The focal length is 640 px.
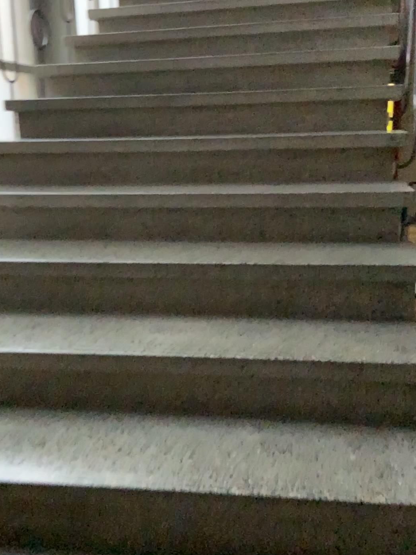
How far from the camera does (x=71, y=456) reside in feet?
4.39

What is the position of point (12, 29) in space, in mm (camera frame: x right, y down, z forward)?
(-910, -1152, 2949)

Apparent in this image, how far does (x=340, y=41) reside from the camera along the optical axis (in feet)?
9.59

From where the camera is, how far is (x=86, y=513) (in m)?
1.30

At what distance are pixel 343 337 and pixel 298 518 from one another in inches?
19.4

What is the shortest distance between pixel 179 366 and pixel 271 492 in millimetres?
385

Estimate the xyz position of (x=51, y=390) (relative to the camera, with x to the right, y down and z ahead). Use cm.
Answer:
(-39, 28, 158)

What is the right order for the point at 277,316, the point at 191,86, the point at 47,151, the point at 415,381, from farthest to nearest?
the point at 191,86 > the point at 47,151 > the point at 277,316 > the point at 415,381

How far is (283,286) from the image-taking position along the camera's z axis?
1.76 metres

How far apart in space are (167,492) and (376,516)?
40cm

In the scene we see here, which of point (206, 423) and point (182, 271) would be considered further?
point (182, 271)

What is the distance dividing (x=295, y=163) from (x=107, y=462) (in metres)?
1.29

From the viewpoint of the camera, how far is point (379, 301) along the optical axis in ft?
5.58

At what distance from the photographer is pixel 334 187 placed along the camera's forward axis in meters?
1.96

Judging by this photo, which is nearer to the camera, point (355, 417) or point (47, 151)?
point (355, 417)

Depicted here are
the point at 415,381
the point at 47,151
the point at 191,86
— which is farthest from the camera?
the point at 191,86

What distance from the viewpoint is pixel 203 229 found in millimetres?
2035

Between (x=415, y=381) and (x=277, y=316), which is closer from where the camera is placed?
(x=415, y=381)

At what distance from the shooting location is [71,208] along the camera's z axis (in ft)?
6.86

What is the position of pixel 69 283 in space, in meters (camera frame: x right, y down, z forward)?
(-0.41, 0.02, 1.87)

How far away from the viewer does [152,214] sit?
81.0 inches

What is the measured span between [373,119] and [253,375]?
133cm

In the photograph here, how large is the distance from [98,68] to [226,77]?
0.66m
